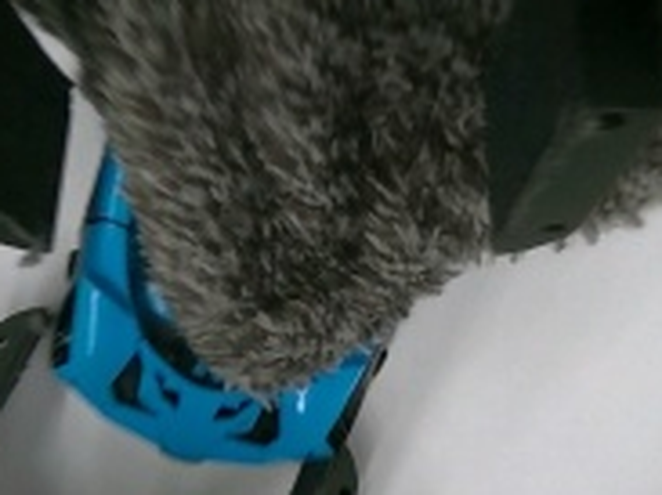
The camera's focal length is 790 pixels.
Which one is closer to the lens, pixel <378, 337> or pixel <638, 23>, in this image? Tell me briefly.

Pixel <638, 23> is nearer.

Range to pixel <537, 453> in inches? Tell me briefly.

Depth: 8.0 in.

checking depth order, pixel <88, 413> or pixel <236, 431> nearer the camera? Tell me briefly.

It looks like pixel <236, 431> is nearer.

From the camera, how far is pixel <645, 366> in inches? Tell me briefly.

Its depth is about 7.5 in.

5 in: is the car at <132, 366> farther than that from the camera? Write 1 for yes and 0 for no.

1

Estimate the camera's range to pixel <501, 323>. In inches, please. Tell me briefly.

The camera is 7.3 in from pixel <501, 323>.

